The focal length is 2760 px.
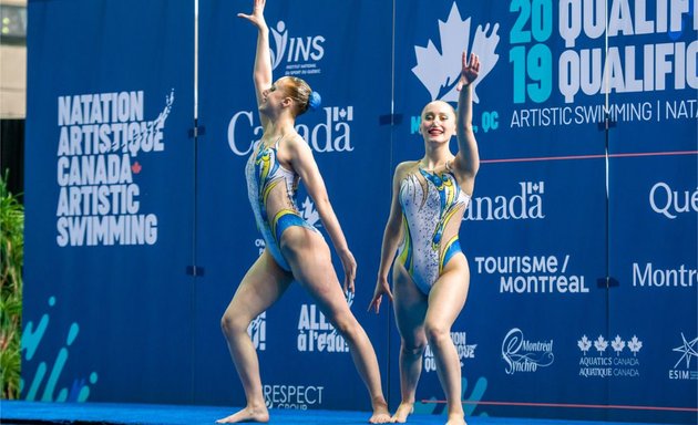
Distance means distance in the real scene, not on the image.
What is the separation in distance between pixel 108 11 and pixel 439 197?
6197 millimetres

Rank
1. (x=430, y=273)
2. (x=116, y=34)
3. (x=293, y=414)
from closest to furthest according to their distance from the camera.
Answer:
1. (x=430, y=273)
2. (x=293, y=414)
3. (x=116, y=34)

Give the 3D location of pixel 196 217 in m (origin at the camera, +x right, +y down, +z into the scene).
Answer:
(-1.04, 0.03, 18.81)

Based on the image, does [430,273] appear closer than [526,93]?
Yes

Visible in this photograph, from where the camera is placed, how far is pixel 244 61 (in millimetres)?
18625

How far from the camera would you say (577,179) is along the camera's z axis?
16.3m

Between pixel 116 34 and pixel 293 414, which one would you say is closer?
pixel 293 414

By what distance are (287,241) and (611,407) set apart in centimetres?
279

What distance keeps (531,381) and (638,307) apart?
3.18 feet

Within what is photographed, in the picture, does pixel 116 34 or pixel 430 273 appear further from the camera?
pixel 116 34

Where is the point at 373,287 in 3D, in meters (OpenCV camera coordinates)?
(0.16, 0.47, 17.47)

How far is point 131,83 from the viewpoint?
63.8 ft

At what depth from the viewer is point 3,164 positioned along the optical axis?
2581cm

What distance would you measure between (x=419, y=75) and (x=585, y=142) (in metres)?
1.48

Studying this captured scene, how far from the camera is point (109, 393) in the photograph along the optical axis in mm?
19453

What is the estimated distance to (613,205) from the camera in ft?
52.8

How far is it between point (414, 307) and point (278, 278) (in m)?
0.82

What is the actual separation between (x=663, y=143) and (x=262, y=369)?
12.1ft

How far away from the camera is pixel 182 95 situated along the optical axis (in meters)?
19.0

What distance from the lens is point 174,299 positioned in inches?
747

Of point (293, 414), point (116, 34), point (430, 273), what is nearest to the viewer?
point (430, 273)

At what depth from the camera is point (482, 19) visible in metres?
17.0

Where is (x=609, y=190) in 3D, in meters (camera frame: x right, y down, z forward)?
(1.52, -0.13, 16.11)
